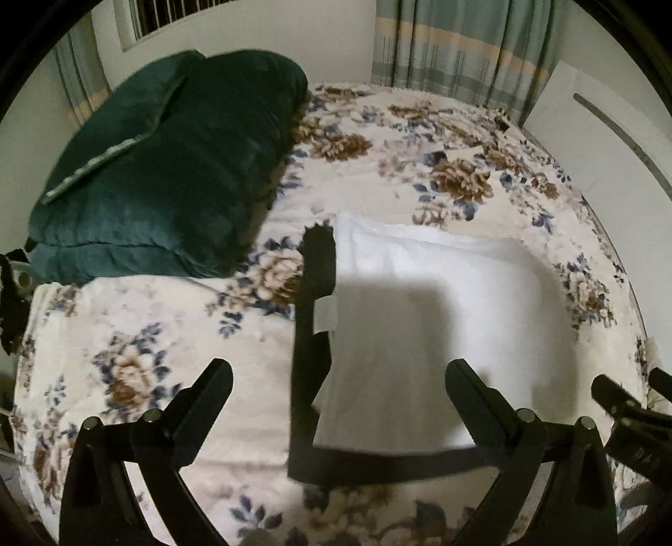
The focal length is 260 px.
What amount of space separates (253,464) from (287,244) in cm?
36.2

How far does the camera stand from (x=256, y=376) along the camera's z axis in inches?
13.25

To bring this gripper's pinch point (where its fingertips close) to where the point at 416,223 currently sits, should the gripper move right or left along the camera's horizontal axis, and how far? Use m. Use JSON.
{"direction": "right", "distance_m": 0.155}

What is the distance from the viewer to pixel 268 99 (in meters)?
0.489

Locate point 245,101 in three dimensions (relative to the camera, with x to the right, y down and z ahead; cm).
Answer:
(-21.6, -42.5, 45.0)

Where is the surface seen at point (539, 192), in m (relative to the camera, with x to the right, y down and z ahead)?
(0.628, -0.293, 0.586)

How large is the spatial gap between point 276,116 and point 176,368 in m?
0.560

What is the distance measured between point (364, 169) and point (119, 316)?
0.628 metres

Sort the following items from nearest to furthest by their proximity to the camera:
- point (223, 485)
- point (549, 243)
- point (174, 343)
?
point (223, 485) → point (174, 343) → point (549, 243)

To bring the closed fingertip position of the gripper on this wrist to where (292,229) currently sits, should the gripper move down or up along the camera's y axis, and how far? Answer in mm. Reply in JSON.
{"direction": "up", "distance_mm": 139}

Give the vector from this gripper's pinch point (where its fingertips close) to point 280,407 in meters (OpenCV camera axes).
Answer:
(-0.079, 0.130, 0.183)

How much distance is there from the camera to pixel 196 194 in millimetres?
351

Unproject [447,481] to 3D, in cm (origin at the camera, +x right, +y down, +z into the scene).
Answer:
(15.4, 27.9, 26.1)

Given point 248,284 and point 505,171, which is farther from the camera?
point 505,171

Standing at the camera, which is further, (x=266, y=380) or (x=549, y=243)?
(x=549, y=243)

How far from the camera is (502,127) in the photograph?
2.529 ft

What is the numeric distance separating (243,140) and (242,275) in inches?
10.12

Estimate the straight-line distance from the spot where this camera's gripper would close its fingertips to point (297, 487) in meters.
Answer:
0.268

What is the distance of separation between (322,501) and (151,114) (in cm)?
78.9

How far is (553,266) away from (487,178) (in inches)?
11.75

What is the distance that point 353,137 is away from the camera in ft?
2.066

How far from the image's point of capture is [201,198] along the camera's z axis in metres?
0.354

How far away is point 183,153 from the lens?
35.7 centimetres

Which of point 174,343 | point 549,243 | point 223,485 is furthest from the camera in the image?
point 549,243

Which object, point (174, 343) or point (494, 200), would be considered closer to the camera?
point (174, 343)

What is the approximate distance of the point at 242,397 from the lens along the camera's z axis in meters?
0.320

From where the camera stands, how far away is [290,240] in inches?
17.79
